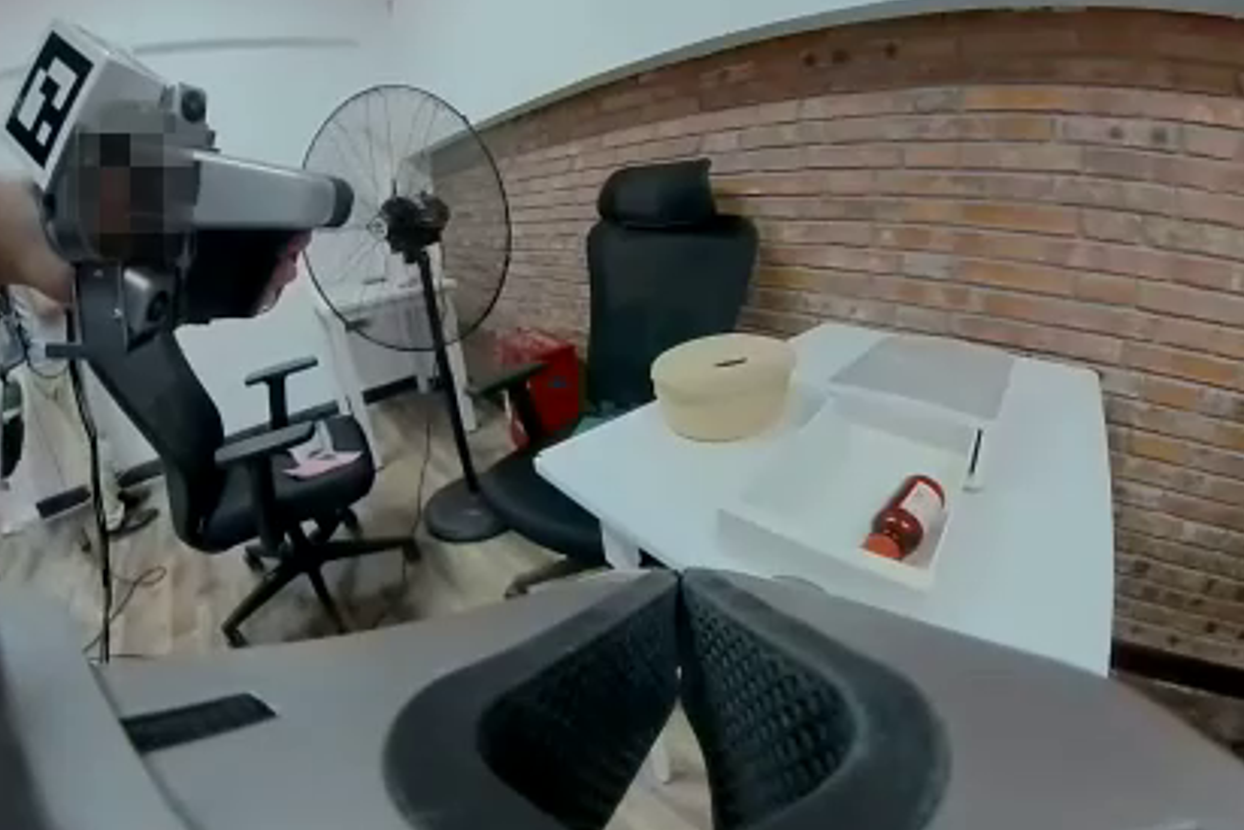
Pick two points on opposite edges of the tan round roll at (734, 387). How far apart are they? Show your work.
Real size ≈ 18.1 cm
Opposite edges: (655, 387), (788, 387)
Size in the image = 788 - 655 = 133 px
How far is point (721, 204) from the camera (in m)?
1.241
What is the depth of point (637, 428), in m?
0.636
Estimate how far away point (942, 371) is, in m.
0.554
